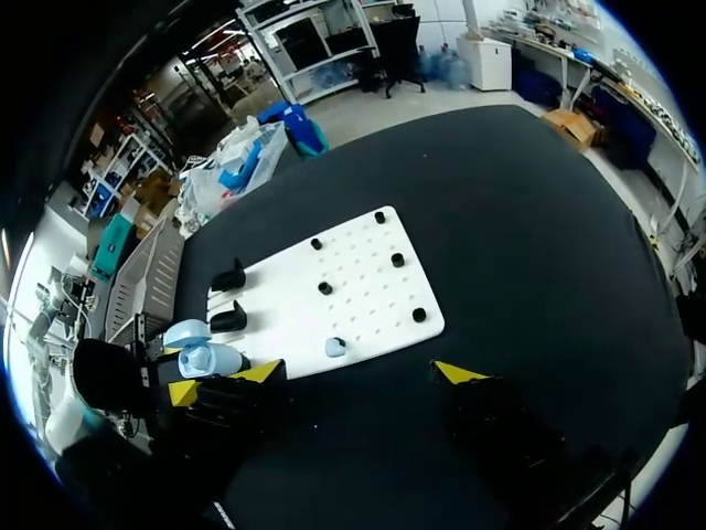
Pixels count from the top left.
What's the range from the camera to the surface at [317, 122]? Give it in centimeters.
207.9 centimeters.
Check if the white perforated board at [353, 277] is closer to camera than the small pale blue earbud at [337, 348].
No.
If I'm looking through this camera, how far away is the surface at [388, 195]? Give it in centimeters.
28.8 centimeters.
